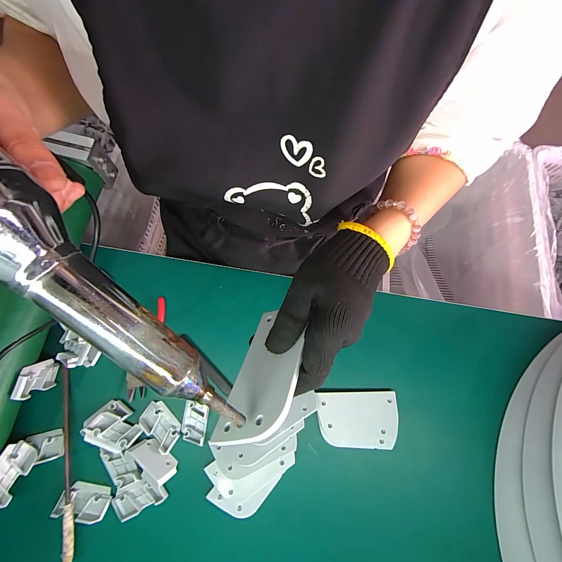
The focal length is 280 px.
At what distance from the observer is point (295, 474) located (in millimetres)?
396

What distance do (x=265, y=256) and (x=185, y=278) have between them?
5.43 inches

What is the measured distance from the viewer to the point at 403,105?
190mm

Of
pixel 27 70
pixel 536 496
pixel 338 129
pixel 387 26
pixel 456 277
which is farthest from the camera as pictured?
pixel 456 277

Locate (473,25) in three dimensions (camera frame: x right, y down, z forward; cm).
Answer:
(10.5, -13.9, 15.1)

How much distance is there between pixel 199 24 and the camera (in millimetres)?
162

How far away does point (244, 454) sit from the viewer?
37.5 cm

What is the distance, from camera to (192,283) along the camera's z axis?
17.92 inches

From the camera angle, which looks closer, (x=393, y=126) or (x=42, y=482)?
(x=393, y=126)

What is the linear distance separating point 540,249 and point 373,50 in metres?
0.727

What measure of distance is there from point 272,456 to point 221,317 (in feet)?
0.690

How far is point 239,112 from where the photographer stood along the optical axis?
202 mm

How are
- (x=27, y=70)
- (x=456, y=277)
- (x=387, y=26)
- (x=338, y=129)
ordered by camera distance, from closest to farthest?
(x=387, y=26)
(x=338, y=129)
(x=27, y=70)
(x=456, y=277)

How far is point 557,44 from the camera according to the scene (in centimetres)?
19.1

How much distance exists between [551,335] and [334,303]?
48.3cm

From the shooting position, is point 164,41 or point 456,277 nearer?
point 164,41

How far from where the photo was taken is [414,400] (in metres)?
0.425

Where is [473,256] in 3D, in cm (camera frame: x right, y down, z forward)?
(55.8, -7.1, 80.6)

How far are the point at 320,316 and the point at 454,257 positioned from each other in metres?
0.818

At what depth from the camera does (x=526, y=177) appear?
690 millimetres

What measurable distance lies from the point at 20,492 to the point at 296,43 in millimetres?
575

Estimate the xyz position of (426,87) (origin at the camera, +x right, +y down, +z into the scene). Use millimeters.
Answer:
(95, -126, 182)

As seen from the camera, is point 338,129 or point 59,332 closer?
point 338,129
